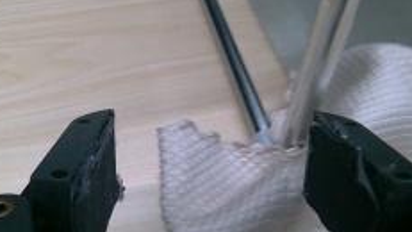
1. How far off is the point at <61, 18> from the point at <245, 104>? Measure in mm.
roughly 135mm
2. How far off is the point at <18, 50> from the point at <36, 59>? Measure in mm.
roughly 16mm
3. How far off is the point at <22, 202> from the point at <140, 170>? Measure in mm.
roughly 113mm
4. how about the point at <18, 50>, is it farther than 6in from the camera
Yes.
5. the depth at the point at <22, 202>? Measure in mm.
Approximately 65mm.
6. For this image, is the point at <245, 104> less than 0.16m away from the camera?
No.
